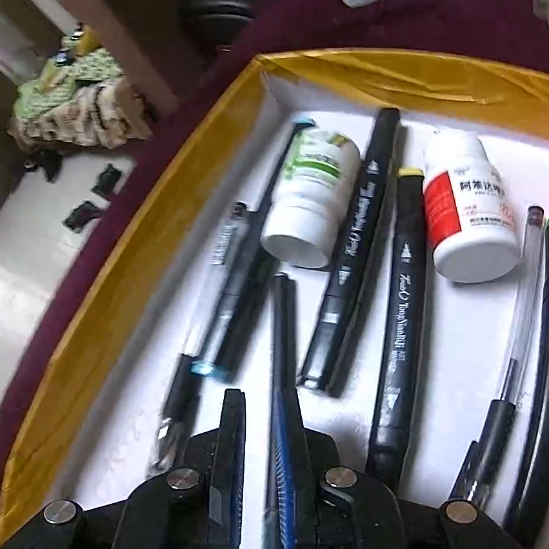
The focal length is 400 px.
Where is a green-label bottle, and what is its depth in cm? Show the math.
Position in the image: (310, 199)
Edge pixels: (274, 185), (347, 209)
Span in pixels = sqrt((347 - 274)^2 + (209 - 185)^2) = 77 px
Actual span ≈ 3.1 cm
Distance from the camera = focal length * actual span / span in pixels = 400 * 3.1 / 77 = 16.1 cm
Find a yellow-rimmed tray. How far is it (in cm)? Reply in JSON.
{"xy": [444, 78], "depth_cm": 14.1}
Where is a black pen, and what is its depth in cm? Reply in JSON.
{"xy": [282, 330], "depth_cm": 16.0}
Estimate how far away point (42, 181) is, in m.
2.191
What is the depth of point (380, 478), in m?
0.116
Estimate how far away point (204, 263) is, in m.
0.198
